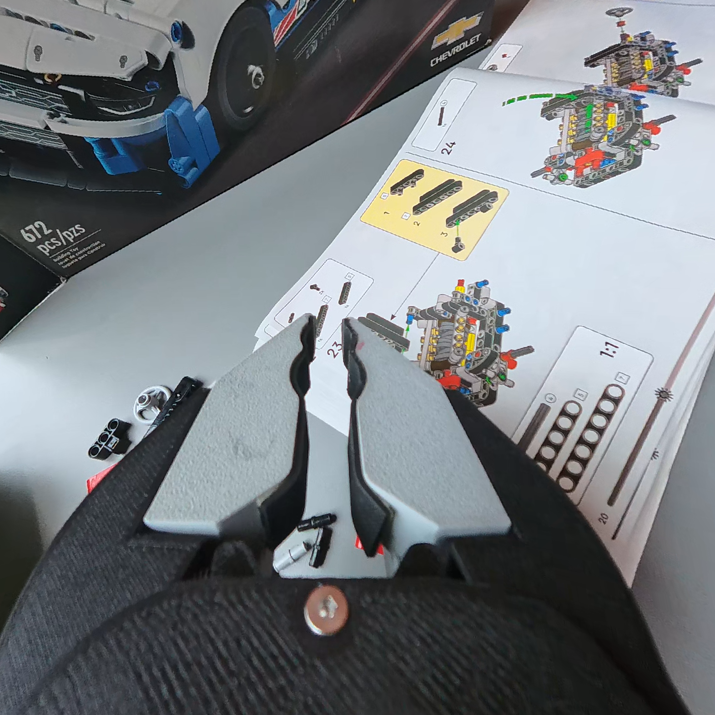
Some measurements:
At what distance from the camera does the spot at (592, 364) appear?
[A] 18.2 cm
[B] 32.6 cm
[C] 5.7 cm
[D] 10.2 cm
A
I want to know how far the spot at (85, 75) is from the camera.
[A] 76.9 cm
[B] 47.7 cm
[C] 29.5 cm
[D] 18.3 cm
D
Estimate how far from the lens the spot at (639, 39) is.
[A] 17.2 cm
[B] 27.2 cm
B
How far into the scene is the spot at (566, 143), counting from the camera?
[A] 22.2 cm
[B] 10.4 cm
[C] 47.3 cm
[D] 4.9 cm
A
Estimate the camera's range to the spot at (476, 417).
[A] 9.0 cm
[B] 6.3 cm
A
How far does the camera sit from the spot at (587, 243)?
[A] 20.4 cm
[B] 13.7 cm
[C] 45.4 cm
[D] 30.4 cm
A
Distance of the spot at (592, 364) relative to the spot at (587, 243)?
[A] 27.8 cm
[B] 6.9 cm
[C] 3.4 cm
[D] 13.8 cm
B
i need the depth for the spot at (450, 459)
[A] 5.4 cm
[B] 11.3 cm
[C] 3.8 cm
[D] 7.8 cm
D
